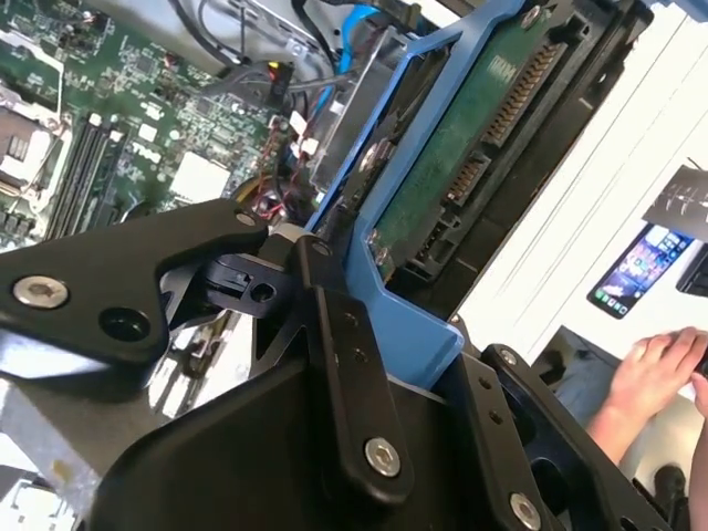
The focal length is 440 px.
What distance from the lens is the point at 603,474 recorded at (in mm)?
90

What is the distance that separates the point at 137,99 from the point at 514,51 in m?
0.395

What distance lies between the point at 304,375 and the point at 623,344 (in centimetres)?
81.9

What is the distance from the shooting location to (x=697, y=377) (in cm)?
72.2

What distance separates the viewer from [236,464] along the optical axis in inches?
2.44

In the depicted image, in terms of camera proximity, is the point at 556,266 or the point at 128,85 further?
the point at 556,266

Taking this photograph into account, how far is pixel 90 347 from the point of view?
0.204ft

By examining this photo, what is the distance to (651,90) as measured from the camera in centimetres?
46.4

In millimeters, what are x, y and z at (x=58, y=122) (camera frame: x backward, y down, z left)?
(-400, -130, 272)

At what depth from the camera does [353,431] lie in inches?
2.63

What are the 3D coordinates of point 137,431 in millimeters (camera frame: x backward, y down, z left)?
(-65, 25, 32)

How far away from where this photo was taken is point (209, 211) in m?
0.107

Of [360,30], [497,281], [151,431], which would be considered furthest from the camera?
[497,281]

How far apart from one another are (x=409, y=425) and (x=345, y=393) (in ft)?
0.079

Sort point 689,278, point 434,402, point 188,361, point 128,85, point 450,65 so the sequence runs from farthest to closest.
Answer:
point 689,278, point 188,361, point 128,85, point 450,65, point 434,402

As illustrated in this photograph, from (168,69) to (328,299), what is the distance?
1.290ft

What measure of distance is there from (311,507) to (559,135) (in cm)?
9.5

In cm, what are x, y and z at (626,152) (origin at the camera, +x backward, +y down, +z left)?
(-48.6, -12.4, -30.8)

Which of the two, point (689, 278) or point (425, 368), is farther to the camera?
point (689, 278)

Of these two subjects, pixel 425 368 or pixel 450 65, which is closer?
pixel 425 368

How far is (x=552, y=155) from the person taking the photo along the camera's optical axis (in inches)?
4.12

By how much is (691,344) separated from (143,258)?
0.885 m

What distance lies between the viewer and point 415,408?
96 mm
